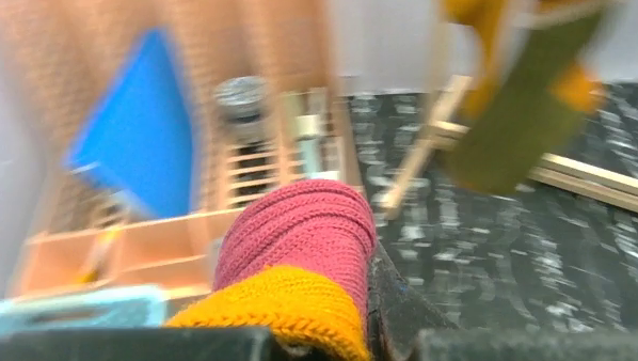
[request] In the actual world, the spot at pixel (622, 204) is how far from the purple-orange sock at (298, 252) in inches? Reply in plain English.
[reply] About 21.2 inches.
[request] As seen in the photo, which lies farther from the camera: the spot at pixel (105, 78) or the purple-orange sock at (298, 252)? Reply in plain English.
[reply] The spot at pixel (105, 78) is the more distant one.
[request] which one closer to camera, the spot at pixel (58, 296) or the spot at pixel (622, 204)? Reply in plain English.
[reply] the spot at pixel (58, 296)
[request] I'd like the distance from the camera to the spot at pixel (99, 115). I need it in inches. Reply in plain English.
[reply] It's roughly 18.6 inches from the lens.
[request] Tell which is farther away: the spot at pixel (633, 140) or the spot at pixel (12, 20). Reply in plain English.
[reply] The spot at pixel (633, 140) is the farther one.
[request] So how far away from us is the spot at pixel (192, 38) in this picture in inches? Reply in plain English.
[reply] That's 21.8 inches.
